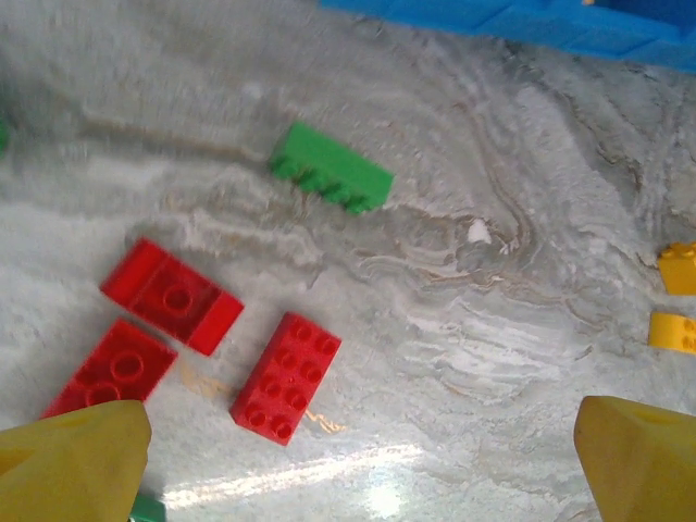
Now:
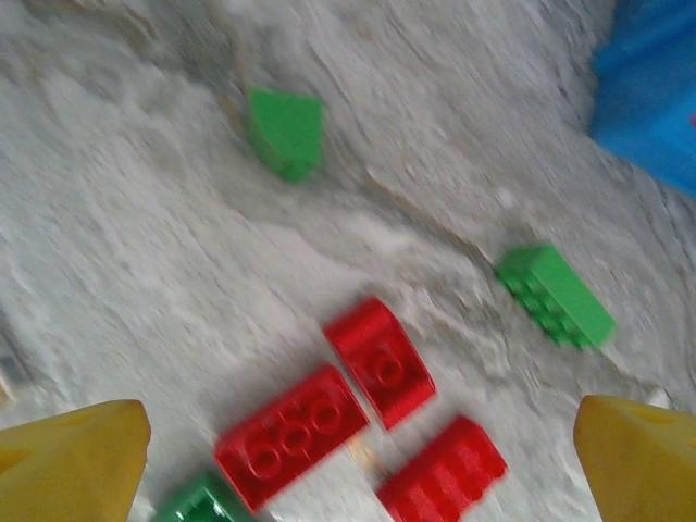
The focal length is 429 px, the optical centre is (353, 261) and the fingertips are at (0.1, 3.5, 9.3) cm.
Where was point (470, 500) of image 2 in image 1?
[313, 382]
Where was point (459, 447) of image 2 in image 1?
[286, 342]
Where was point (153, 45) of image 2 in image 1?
out of view
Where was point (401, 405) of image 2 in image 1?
[206, 328]
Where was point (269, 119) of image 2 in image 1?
out of view
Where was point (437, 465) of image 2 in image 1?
[271, 366]
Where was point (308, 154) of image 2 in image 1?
out of view
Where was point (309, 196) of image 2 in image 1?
[24, 159]
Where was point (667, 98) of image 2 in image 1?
out of view
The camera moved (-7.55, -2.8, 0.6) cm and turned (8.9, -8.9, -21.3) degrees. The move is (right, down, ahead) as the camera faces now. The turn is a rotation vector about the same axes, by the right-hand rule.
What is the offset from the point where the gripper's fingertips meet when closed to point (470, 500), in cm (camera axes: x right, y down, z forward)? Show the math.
In image 1: (313, 382)
Lens distortion: small
Corrected for the turn = (313, 382) rotated by (-8.9, 8.9, 21.3) degrees = (322, 443)
Shift in x = 322 - 470 = -148 px
Pixels from centre = 322 - 353 = -31 px
Depth = (focal length × move right - pixels from centre × move ahead) / shift = (429 × (-7.55) - (-31) × 0.6) / (-148) = (-3238.95 - (-18.6)) / (-148) = -3220.35 / (-148) = 21.8 cm
Right of the camera ≈ 6.0 cm
Down from the camera ≈ 12.3 cm
From the fingertips = (right, down, depth) - fingertips = (6.0, 12.3, 21.8) - (0.1, 3.5, 9.3) = (5.9, 8.8, 12.5) cm
Between the fingers? no
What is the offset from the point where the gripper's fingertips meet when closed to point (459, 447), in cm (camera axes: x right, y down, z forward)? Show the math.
In image 1: (286, 342)
Lens distortion: small
Corrected for the turn = (286, 342) rotated by (-8.9, 8.9, 21.3) degrees = (313, 391)
Shift in x = 313 - 459 = -146 px
Pixels from centre = 313 - 353 = -40 px
Depth = (focal length × move right - pixels from centre × move ahead) / shift = (429 × (-7.55) - (-40) × 0.6) / (-146) = (-3238.95 - (-24)) / (-146) = -3214.95 / (-146) = 22.0 cm
Right of the camera = (x - centre x) × depth / focal length = (459 - 353) × 22.0 / 429 = 5.4 cm
Down from the camera = (y - centre y) × depth / focal length = (447 - 261) × 22.0 / 429 = 9.5 cm
From the fingertips = (right, down, depth) - fingertips = (5.4, 9.5, 22.0) - (0.1, 3.5, 9.3) = (5.3, 6.0, 12.7) cm
Between the fingers? no
